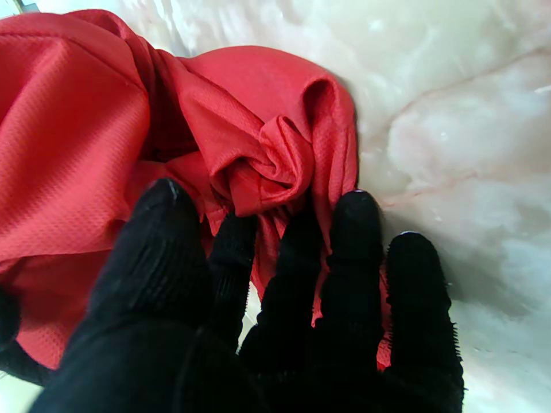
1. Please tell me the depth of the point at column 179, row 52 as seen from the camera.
I'd estimate 19.2cm.
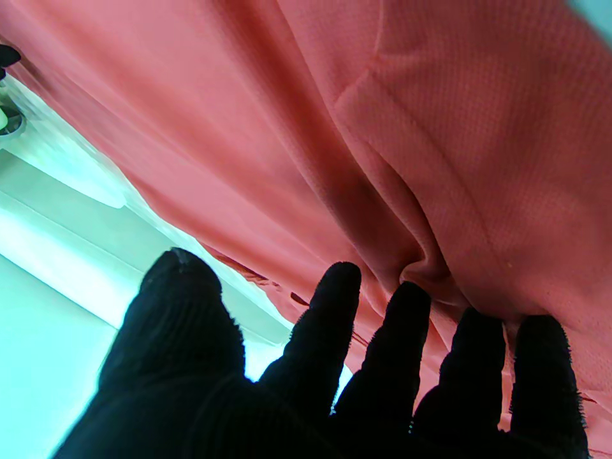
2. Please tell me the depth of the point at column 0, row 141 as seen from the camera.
I'd estimate 58.0cm.
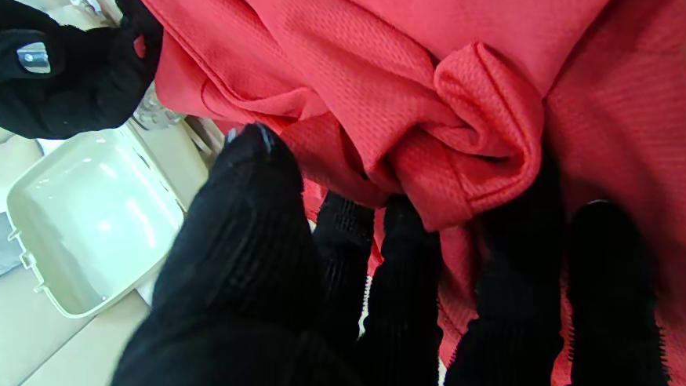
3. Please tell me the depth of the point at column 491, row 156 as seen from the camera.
I'd estimate 10.8cm.
